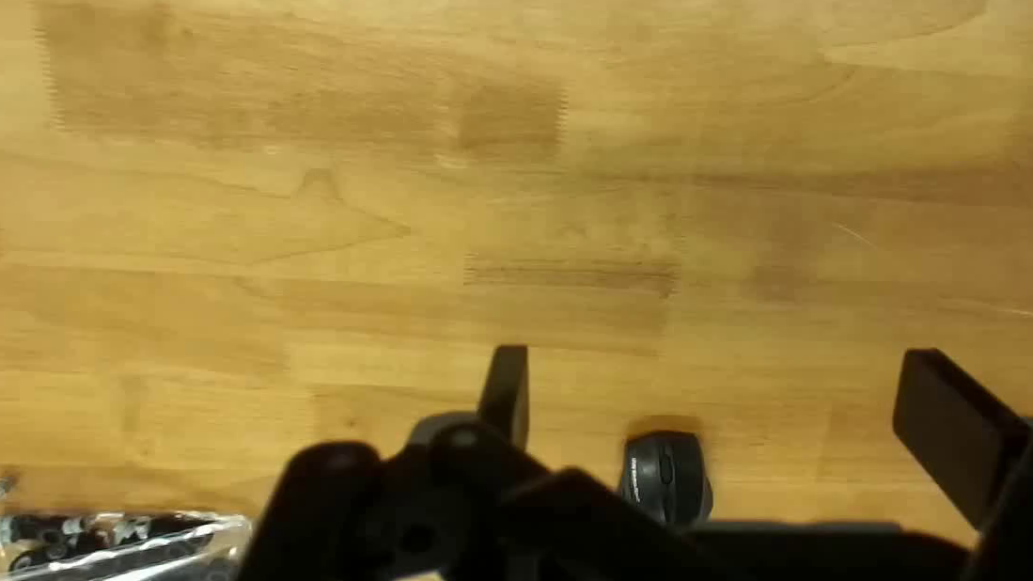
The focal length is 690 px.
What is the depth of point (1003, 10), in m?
0.380
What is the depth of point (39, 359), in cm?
44.4
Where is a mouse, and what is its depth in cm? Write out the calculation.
Location: (665, 476)
Edge pixels: (620, 479), (708, 479)
Size in the image = 708 - 620 = 88 px
True size ≈ 6.1 cm
Distance = focal length · true size / size in the image = 690 · 6.1 / 88 = 47.8 cm
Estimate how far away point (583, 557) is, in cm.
8.2
